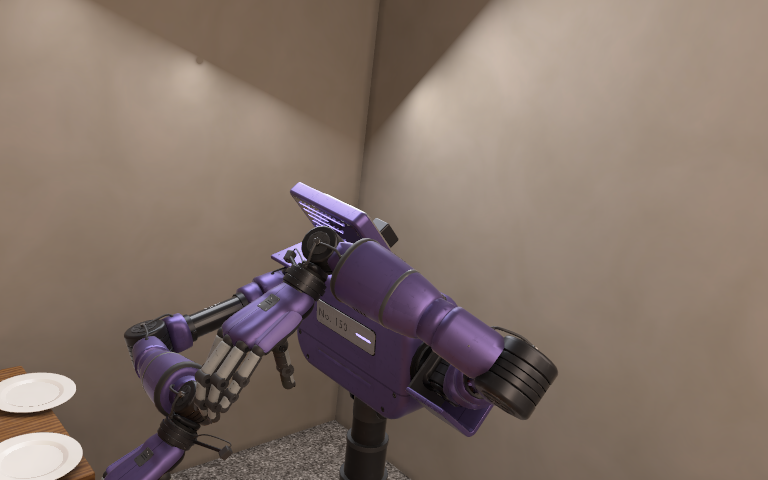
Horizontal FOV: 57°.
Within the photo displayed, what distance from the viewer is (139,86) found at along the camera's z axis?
2.646 m

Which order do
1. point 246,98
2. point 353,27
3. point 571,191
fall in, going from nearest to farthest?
point 571,191 < point 246,98 < point 353,27

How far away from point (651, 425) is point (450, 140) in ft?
4.435

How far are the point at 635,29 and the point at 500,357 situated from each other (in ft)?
4.970

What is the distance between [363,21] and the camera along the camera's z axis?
3218 millimetres

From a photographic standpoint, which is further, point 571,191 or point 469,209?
point 469,209

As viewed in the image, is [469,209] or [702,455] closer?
[702,455]

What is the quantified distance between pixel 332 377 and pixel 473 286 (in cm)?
107.9

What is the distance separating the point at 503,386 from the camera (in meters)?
1.231

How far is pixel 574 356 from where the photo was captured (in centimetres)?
263.9

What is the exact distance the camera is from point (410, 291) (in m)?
1.320

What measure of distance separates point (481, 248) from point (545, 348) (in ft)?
1.578

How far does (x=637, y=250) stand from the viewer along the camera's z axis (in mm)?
2401

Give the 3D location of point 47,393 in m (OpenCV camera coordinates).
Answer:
(-1.105, 0.504, 2.341)

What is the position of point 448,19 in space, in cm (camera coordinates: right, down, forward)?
(26.6, -90.8, 293.8)

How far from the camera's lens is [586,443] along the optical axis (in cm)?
263.8

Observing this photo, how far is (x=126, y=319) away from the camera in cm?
288.8

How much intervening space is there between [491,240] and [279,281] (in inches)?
40.75

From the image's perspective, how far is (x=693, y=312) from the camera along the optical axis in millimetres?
2276

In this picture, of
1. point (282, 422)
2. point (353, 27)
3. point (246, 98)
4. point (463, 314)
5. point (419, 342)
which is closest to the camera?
point (463, 314)

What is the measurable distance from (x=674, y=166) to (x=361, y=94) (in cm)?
154.3

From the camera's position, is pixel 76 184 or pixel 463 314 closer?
pixel 463 314

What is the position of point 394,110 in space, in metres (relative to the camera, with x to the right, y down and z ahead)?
(0.048, -0.589, 3.244)
